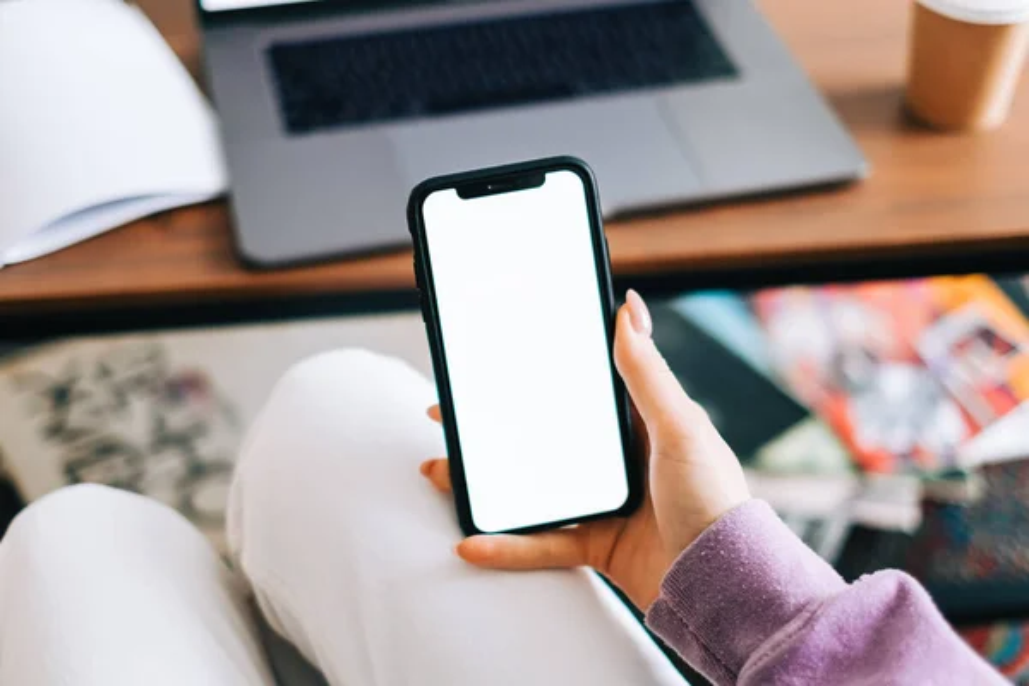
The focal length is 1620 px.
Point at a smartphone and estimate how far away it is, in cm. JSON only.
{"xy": [525, 347], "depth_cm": 67.4}
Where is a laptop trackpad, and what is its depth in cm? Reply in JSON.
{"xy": [559, 131], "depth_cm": 79.7}
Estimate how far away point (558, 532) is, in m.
0.69
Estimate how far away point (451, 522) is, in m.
0.67
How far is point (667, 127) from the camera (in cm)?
79.2
